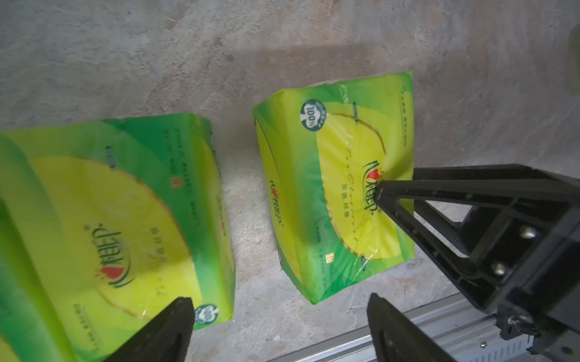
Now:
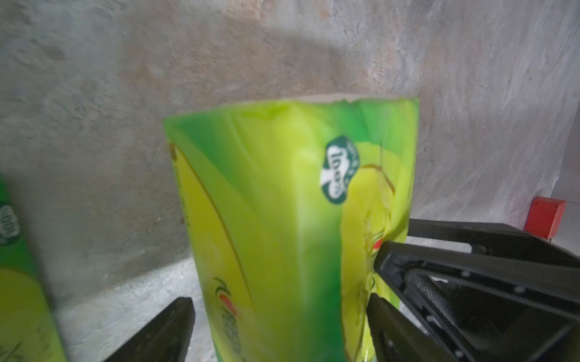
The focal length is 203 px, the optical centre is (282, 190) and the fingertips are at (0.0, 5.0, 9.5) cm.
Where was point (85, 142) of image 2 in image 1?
[240, 103]
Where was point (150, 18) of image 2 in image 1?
[270, 30]
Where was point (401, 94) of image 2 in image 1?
[449, 49]
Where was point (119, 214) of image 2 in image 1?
[253, 145]
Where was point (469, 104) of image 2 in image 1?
[535, 46]
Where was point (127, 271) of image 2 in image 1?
[255, 180]
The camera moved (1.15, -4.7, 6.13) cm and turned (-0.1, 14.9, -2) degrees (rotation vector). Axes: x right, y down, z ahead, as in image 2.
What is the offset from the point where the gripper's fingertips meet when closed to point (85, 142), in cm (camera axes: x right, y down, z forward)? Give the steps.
Same point in image 1: (240, 103)
Lens distortion: small
With the camera's turn undone = (240, 103) rotated by (0.1, -14.9, 2) degrees = (184, 92)
Disparity in x = 184 − 85 = 99 px
Pixels from centre = 184 − 282 = -98 px
Depth = (focal length × move right − pixels from centre × move ahead) ÷ disparity = (203 × 1.15 − (-98) × 6.13) ÷ 99 = (233.45 − (-600.74)) ÷ 99 = 834.19 ÷ 99 = 8.4 cm
Right of the camera = (x − centre x) × depth ÷ focal length = (85 − 282) × 8.4 ÷ 203 = -8.2 cm
Down from the camera = (y − centre y) × depth ÷ focal length = (142 − 190) × 8.4 ÷ 203 = -2.0 cm
From the fingertips = (right, down, depth) − fingertips = (-8.2, -2.0, 8.4) − (0.0, 5.0, 9.5) = (-8.2, -7.0, -1.1) cm
Would the fingertips close on that exact spot? no
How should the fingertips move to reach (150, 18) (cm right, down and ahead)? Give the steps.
Same point in image 1: (270, 30)
Lens distortion: small
With the camera's turn undone = (270, 30) rotated by (0.1, -14.9, 2) degrees = (221, 21)
Disparity in x = 221 − 150 = 71 px
Pixels from centre = 221 − 282 = -61 px
Depth = (focal length × move right − pixels from centre × move ahead) ÷ disparity = (203 × 1.15 − (-61) × 6.13) ÷ 71 = (233.45 − (-373.93)) ÷ 71 = 607.38 ÷ 71 = 8.6 cm
Right of the camera ≈ -5.5 cm
Down from the camera ≈ -6.8 cm
From the fingertips = (right, down, depth) − fingertips = (-5.5, -6.8, 8.6) − (0.0, 5.0, 9.5) = (-5.5, -11.8, -0.9) cm
Would the fingertips close on that exact spot? no
